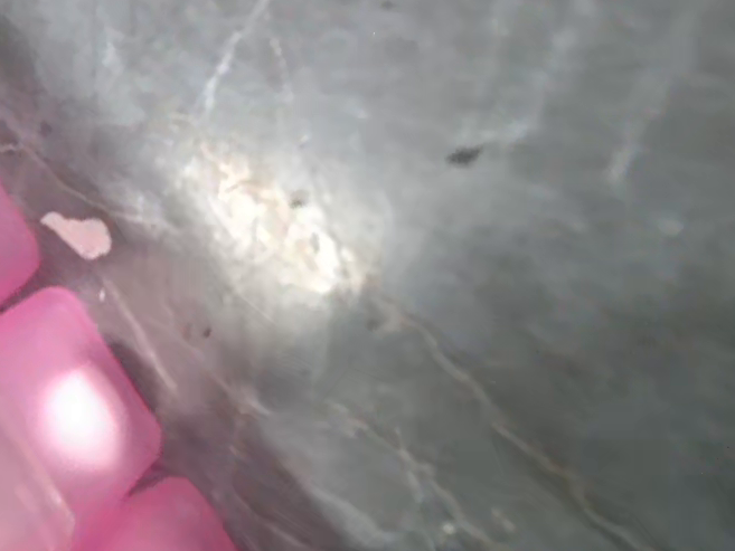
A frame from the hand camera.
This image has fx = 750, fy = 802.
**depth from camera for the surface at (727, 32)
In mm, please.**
About 66 mm from the camera.

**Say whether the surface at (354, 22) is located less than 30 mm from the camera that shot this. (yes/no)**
No

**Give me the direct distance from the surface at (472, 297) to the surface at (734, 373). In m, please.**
~0.021 m

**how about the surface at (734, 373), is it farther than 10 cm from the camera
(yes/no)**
No

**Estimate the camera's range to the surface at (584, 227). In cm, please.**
It's roughly 7.4 cm from the lens.

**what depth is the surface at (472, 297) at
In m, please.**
I'd say 0.079 m.

